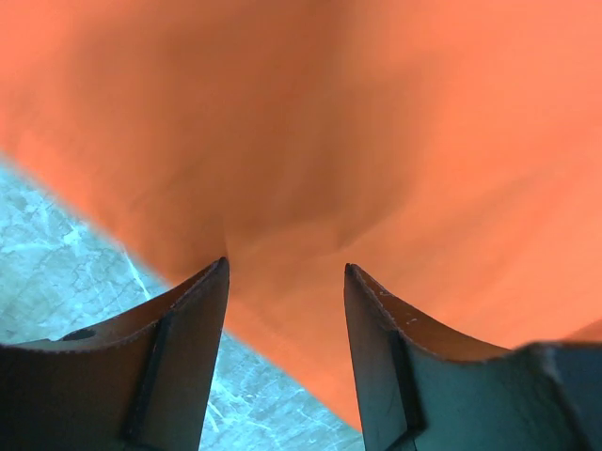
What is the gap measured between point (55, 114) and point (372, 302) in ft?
0.358

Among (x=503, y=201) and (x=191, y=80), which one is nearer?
(x=191, y=80)

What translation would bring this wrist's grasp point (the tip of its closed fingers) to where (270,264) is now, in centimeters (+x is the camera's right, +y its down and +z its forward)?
(-0.7, -0.2, 1.1)

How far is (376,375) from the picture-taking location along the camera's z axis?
0.290ft

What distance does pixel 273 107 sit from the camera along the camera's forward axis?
0.122 metres

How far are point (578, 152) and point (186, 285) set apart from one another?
0.564 ft

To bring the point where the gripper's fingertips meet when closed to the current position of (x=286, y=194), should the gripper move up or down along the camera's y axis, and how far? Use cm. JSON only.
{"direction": "up", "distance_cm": 3.0}

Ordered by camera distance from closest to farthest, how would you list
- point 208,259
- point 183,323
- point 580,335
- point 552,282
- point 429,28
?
point 183,323
point 429,28
point 208,259
point 552,282
point 580,335

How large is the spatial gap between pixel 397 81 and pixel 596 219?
5.52 inches

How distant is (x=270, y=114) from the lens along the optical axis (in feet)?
0.405

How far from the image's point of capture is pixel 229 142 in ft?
0.413

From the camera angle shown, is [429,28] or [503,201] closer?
[429,28]

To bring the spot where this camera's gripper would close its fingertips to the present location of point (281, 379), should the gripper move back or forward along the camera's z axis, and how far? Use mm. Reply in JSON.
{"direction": "forward", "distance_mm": 61}

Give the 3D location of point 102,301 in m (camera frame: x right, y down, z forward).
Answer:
(-0.084, 0.031, 0.154)

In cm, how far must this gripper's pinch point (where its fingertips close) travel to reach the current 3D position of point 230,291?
3.1

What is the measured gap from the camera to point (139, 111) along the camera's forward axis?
11.5 centimetres

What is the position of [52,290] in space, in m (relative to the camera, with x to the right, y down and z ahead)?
(-0.100, 0.025, 0.147)

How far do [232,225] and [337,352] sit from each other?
104 millimetres

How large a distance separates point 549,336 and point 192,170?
0.249m

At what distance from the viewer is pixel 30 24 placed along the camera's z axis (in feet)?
0.320

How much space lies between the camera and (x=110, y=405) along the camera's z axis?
0.061 meters

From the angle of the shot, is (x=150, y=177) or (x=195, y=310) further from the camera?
(x=150, y=177)

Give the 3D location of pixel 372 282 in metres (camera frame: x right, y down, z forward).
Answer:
(0.023, 0.018, 0.120)

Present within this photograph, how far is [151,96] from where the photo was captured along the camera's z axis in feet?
0.370

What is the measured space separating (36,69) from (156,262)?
76 millimetres

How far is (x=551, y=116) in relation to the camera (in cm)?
14.7

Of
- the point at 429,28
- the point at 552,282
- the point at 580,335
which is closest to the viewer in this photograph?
the point at 429,28
